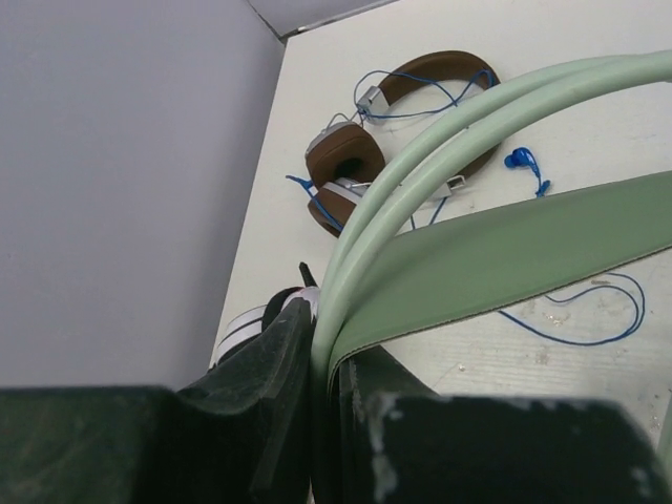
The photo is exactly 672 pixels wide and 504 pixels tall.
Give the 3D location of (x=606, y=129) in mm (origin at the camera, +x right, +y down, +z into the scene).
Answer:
(223, -101, 370)

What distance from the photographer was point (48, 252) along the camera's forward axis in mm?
419

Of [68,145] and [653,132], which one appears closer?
[653,132]

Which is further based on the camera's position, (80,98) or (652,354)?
(80,98)

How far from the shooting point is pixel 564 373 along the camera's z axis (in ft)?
1.076

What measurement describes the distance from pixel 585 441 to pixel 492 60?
0.489 m

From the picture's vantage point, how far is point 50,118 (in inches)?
16.58

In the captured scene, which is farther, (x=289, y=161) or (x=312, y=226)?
(x=289, y=161)

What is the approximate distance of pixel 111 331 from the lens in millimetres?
467

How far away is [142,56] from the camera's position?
1.633ft

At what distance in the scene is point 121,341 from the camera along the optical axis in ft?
1.561

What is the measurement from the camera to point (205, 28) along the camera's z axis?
568 millimetres

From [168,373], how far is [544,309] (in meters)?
0.406

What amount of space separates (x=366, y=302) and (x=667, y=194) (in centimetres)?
7.3

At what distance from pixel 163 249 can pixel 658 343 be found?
47.4 centimetres

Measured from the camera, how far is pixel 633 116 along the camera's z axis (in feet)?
1.187

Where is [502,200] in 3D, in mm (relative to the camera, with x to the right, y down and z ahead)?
(147, -46, 399)
